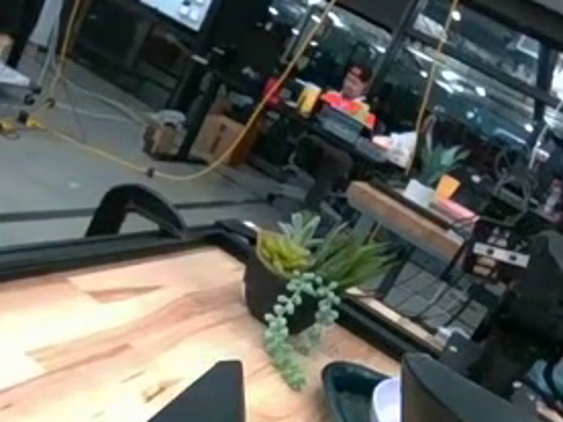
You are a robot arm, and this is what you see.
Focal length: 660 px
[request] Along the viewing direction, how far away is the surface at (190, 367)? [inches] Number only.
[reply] 20.3
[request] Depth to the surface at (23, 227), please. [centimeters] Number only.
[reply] 293.5
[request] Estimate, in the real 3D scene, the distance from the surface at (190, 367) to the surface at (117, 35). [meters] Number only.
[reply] 5.215
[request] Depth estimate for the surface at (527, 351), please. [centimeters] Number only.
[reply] 72.7
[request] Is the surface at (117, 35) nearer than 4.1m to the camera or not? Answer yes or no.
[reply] no
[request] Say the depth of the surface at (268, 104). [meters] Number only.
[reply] 4.829
